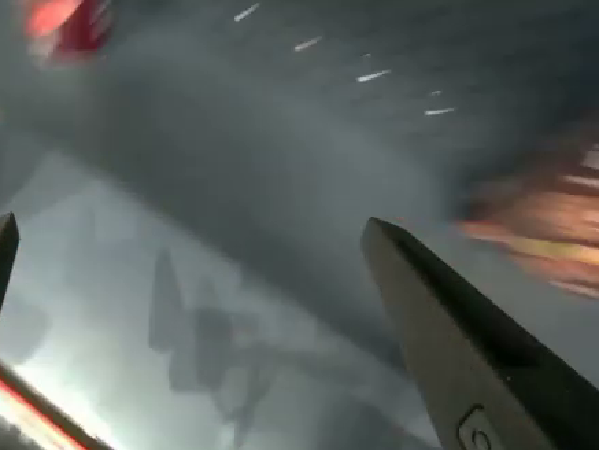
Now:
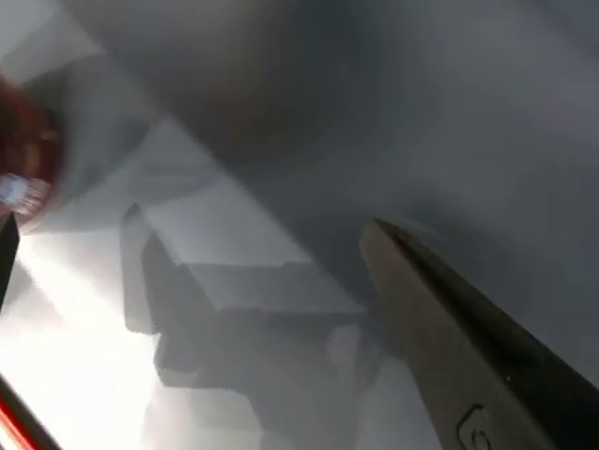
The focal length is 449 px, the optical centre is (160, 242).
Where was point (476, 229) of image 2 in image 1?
[238, 176]
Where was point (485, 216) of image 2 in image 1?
[241, 168]
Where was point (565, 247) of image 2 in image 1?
[288, 176]
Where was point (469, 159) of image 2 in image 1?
[225, 138]
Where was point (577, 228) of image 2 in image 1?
[292, 165]
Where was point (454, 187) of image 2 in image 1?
[220, 155]
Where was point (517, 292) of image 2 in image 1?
[268, 207]
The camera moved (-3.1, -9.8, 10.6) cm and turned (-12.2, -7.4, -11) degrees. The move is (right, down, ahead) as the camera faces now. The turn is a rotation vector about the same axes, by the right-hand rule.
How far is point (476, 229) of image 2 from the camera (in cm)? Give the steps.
In image 1: (238, 176)
Lens distortion: small
Without the rotation = (238, 176) rotated by (12.2, 7.4, 11) degrees = (327, 94)
Parallax in x = 327 − 476 = -149 px
Pixels from centre = 327 − 160 = 167 px
Depth = (focal length × move right − pixels from centre × move ahead) ÷ parallax = (449 × (-3.1) − 167 × 10.6) ÷ (-149) = (-1391.9 − 1770.2) ÷ (-149) = -3162.1 ÷ (-149) = 21.2 cm
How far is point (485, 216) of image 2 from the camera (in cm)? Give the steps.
In image 1: (241, 168)
Lens distortion: small
Without the rotation = (241, 168) rotated by (12.2, 7.4, 11) degrees = (333, 85)
Parallax in x = 333 − 485 = -152 px
Pixels from centre = 333 − 160 = 173 px
Depth = (focal length × move right − pixels from centre × move ahead) ÷ parallax = (449 × (-3.1) − 173 × 10.6) ÷ (-152) = (-1391.9 − 1833.8) ÷ (-152) = -3225.7 ÷ (-152) = 21.2 cm
